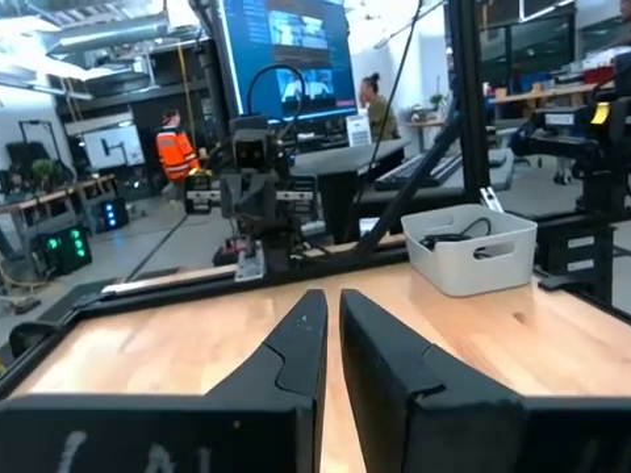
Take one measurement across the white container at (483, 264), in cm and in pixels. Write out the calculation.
Physical size ≈ 18.8 cm
Opposite edges: (411, 260), (535, 237)
Size in the image = √((535 − 411)² + (260 − 237)²) = 126 px
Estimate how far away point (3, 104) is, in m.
4.799
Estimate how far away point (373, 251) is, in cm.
78.7
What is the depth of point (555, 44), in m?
4.735
